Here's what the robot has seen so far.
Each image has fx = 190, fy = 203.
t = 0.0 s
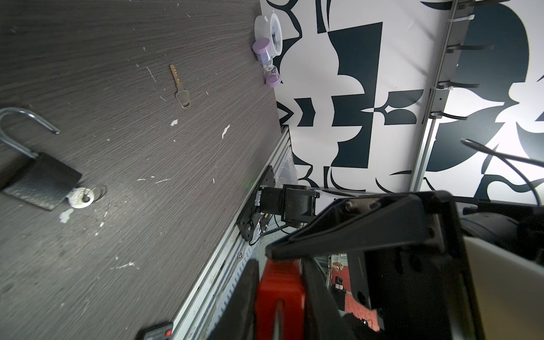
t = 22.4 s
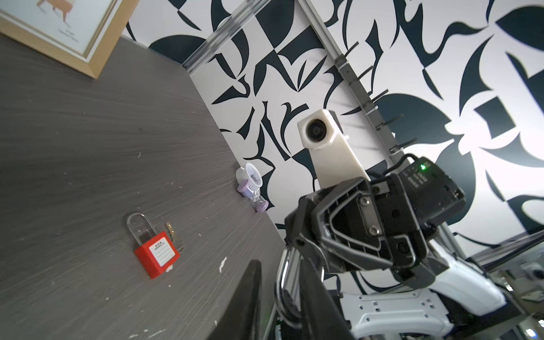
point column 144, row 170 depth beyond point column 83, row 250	0.116 m
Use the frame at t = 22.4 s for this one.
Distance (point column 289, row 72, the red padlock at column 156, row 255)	0.598 m
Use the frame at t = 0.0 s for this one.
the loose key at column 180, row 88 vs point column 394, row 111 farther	Point column 394, row 111
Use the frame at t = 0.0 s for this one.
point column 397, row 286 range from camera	0.116 m
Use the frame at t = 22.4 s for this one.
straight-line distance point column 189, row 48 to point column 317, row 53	0.442 m
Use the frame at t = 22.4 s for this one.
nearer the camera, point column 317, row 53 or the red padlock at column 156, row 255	The red padlock at column 156, row 255
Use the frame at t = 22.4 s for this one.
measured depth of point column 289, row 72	0.647 m
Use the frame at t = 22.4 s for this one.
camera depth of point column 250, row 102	0.691 m
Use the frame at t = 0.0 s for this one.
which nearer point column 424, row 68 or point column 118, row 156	Point column 118, row 156
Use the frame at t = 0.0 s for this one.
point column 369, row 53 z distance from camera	0.514 m
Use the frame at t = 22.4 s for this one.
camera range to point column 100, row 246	0.232 m
